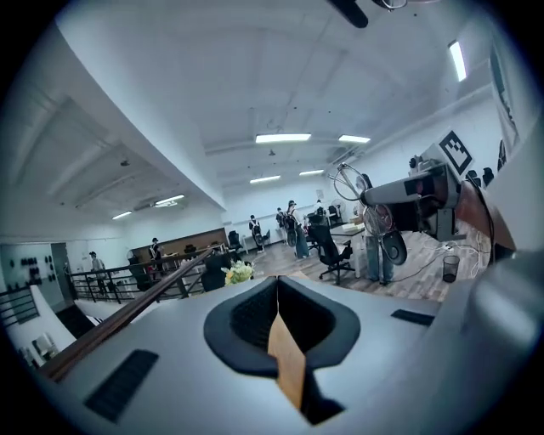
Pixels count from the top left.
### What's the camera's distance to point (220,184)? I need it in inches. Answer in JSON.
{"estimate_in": 209.3}

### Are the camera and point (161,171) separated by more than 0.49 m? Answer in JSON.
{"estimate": true}

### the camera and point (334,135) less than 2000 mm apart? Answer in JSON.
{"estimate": false}

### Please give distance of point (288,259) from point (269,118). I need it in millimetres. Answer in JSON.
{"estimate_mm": 4012}

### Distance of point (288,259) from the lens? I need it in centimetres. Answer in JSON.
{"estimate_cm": 384.6}

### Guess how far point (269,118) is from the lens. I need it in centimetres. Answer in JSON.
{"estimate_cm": 278.4}

